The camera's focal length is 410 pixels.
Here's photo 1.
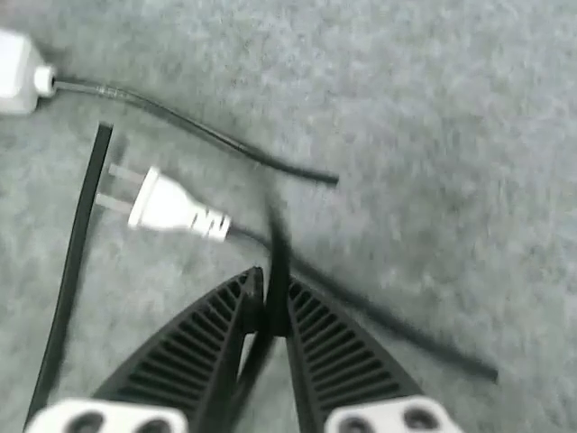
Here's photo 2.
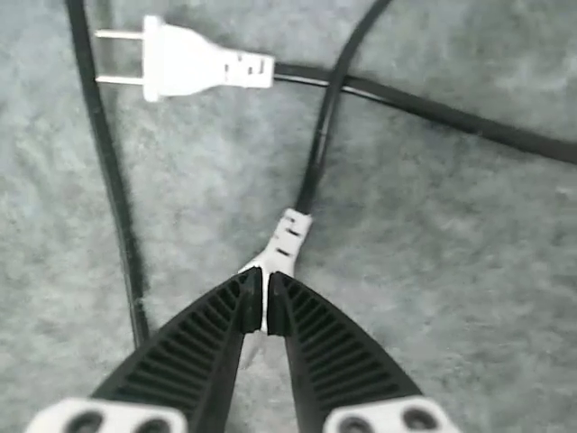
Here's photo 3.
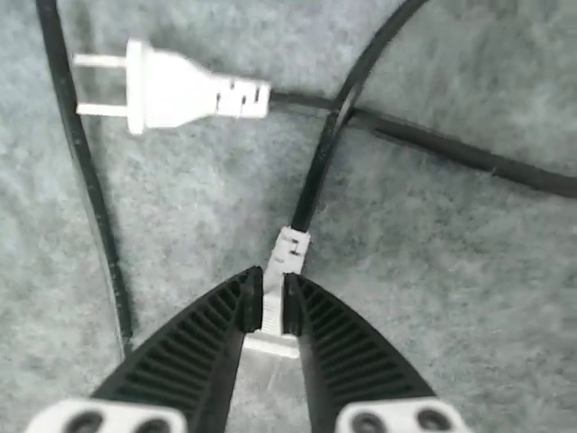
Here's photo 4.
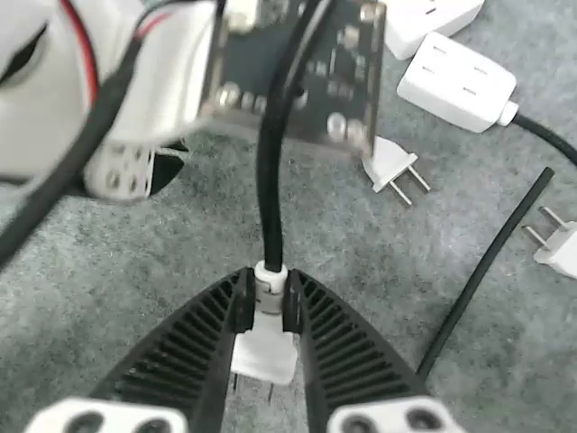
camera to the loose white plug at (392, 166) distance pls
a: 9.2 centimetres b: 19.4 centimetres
b

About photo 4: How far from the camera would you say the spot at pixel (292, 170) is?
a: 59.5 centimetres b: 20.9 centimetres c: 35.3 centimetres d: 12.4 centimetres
b

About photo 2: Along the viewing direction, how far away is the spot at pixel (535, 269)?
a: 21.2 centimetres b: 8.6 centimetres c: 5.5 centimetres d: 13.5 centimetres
d

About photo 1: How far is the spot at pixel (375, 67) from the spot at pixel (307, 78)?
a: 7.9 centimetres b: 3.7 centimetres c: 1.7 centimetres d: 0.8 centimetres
b

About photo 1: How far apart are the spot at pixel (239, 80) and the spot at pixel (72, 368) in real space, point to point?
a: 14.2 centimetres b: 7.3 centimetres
a

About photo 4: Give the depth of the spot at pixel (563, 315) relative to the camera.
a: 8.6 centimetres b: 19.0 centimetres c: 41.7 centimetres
b

